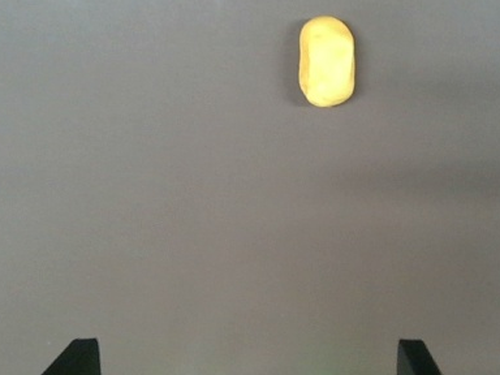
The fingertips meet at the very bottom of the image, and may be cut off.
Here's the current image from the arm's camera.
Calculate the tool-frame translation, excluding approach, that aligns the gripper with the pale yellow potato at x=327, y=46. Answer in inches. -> 2 in right; 7 in up
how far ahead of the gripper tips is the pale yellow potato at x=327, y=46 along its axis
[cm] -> 36 cm
